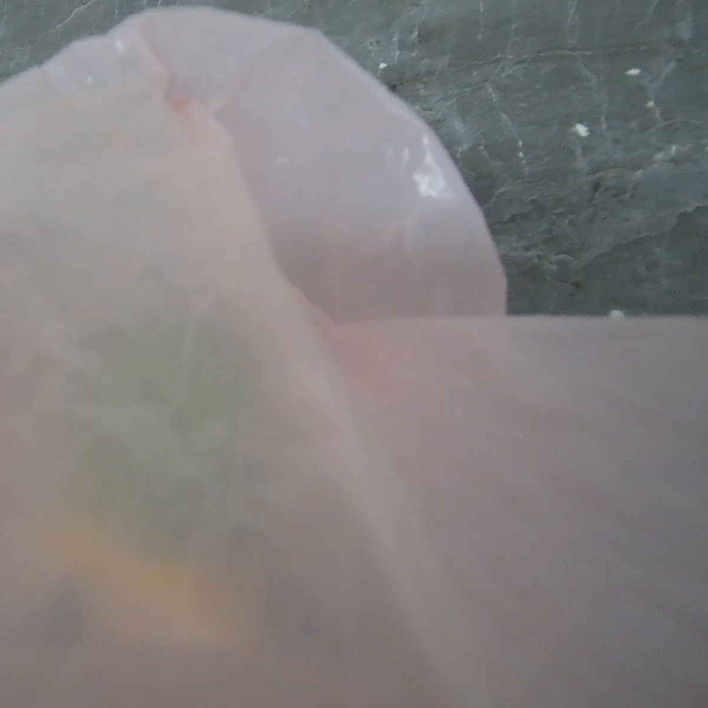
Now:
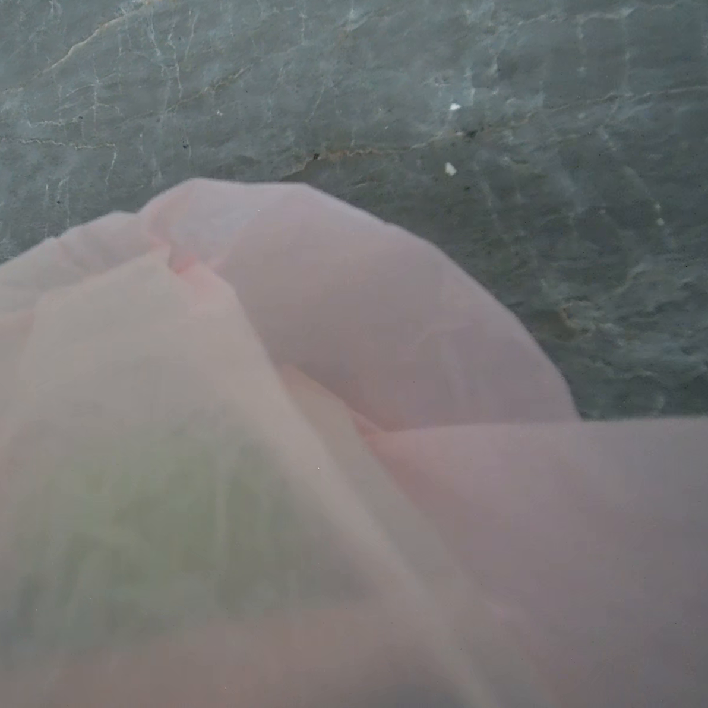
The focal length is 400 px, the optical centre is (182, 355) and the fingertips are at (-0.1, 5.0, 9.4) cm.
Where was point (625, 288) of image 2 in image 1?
[490, 204]
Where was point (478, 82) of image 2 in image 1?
[402, 46]
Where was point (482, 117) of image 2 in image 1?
[402, 74]
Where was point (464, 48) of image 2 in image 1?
[394, 17]
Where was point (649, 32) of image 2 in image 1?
[531, 8]
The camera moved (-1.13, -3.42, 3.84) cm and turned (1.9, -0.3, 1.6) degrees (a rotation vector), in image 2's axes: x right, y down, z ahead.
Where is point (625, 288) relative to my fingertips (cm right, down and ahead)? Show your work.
In image 1: (490, 204)
Lens distortion: small
With the camera's turn undone = (490, 204) rotated by (-1.9, 0.3, -1.6) degrees = (485, 210)
Shift in x = 485 - 625 = -140 px
Pixels from centre = 485 - 182 = 303 px
Depth = (focal length × move right - pixels from centre × move ahead) / shift = (400 × (-1.13) - 303 × 3.84) / (-140) = (-452 - 1163.52) / (-140) = -1615.52 / (-140) = 11.5 cm
Right of the camera = (x - centre x) × depth / focal length = (625 - 182) × 11.5 / 400 = 12.7 cm
Down from the camera = (y - centre y) × depth / focal length = (288 - 355) × 11.5 / 400 = -1.9 cm
Offset = (right, down, depth) - fingertips = (12.7, -1.9, 11.5) - (-0.1, 5.0, 9.4) = (12.8, -6.9, 2.1) cm
Between the fingers? no
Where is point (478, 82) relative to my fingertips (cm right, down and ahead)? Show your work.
In image 1: (402, 46)
Lens distortion: small
With the camera's turn undone = (402, 46) rotated by (-1.9, 0.3, -1.6) degrees = (391, 60)
Shift in x = 391 - 478 = -87 px
Pixels from centre = 391 - 182 = 209 px
Depth = (focal length × move right - pixels from centre × move ahead) / shift = (400 × (-1.13) - 209 × 3.84) / (-87) = (-452 - 802.56) / (-87) = -1254.56 / (-87) = 14.4 cm
Right of the camera ≈ 10.7 cm
Down from the camera ≈ -9.2 cm
Offset = (right, down, depth) - fingertips = (10.7, -9.2, 14.4) - (-0.1, 5.0, 9.4) = (10.8, -14.2, 5.0) cm
Between the fingers? no
